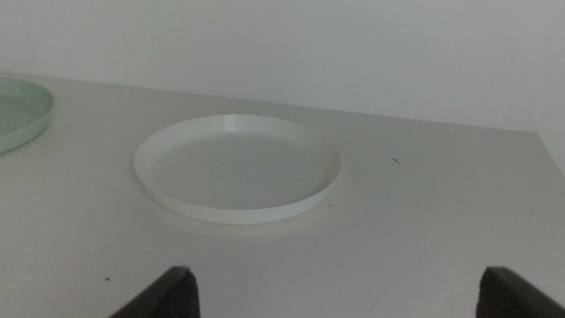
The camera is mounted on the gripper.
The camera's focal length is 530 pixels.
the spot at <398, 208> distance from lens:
46 cm
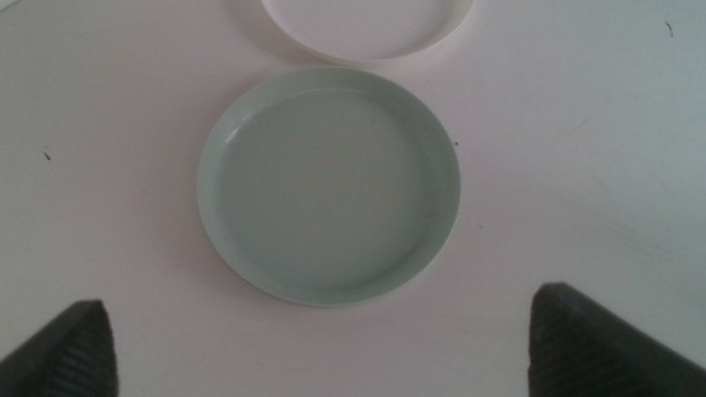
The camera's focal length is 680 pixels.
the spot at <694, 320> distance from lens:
49 cm
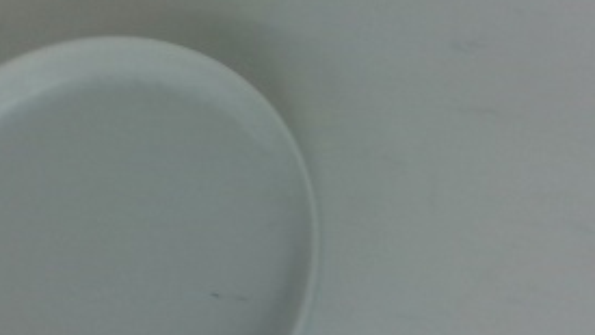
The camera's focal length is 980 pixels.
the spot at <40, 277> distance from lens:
41 cm
